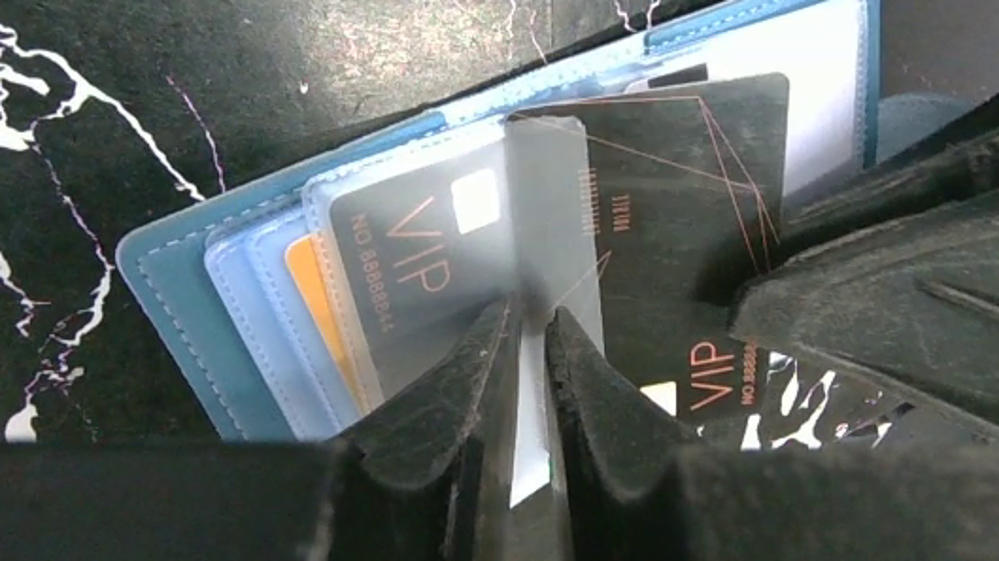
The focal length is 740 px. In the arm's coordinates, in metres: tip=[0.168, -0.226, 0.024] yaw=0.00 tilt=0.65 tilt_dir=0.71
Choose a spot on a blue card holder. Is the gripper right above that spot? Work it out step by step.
Blue card holder: at (159, 257)
Spot straight below the gripper: (526, 316)
Offset right in the picture ≈ -0.062 m
Offset up in the picture ≈ 0.026 m
Picture right, in the arm's axes = (cos(yaw), sin(yaw)) = (cos(0.00), sin(0.00)) = (1.000, 0.000)
Picture up, in the arm's axes = (-sin(yaw), cos(yaw)) = (0.000, 1.000)
Move = offset right * picture right + offset up * picture up = -0.062 * (1.000, 0.000) + 0.026 * (0.000, 1.000) = (-0.062, 0.026) m
Target = tip + move = (0.168, -0.226) + (-0.062, 0.026) = (0.106, -0.200) m
Distance to move = sqrt((-0.062)^2 + 0.026^2) = 0.067 m
Lined up (within 0.02 m)? 0.067 >= 0.02, so no
